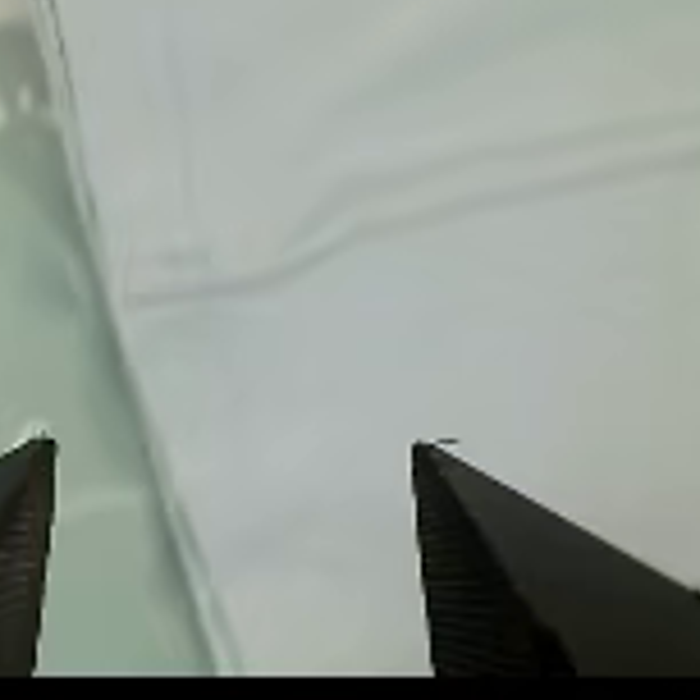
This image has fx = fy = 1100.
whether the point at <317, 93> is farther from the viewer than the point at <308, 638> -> no
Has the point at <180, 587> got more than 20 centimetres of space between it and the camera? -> yes
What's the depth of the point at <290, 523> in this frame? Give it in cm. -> 31.8 centimetres
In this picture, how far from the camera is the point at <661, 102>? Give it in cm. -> 27.4 centimetres
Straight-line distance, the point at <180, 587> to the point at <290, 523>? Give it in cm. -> 3.8 centimetres
